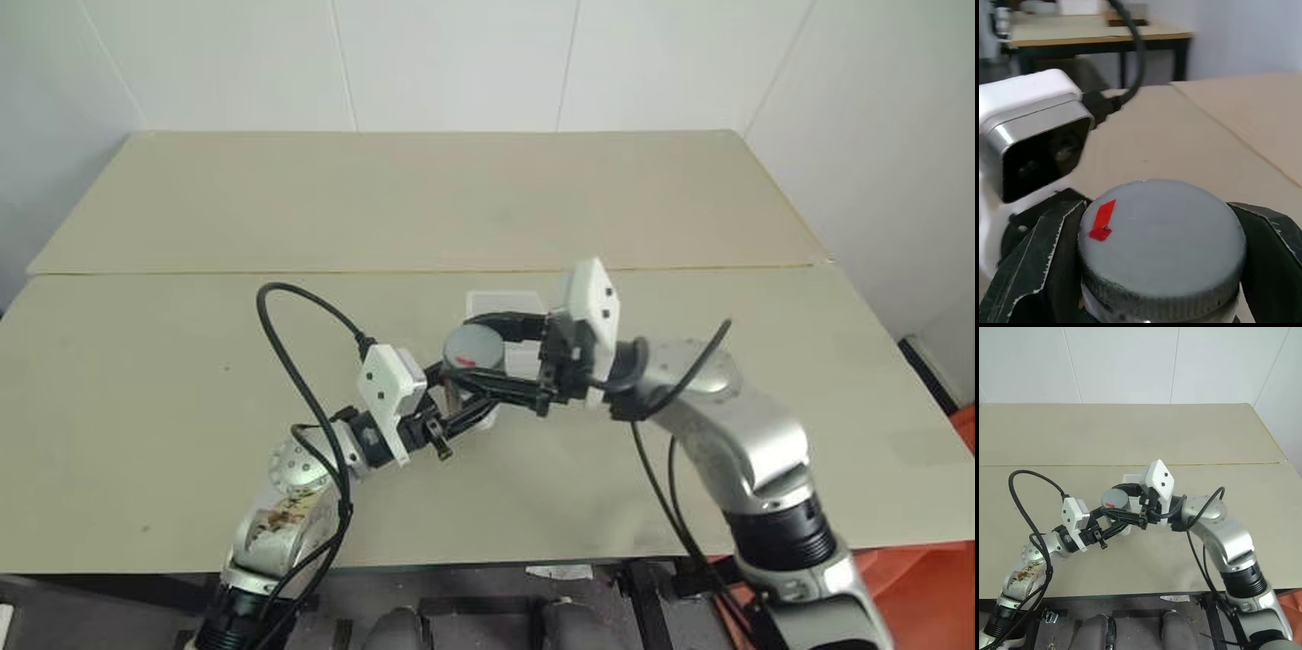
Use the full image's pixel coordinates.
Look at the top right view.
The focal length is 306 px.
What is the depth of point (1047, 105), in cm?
11.6
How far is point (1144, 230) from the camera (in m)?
0.083
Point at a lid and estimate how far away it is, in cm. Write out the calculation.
Pixel: (1162, 245)
Endpoints: (1079, 250), (1244, 250)
Size in pixels = 1244 - 1079 = 165 px
Physical size ≈ 4.3 cm
Distance from the camera = focal length × physical size / size in pixels = 306 × 4.3 / 165 = 8.0 cm
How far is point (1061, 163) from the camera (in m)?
0.138
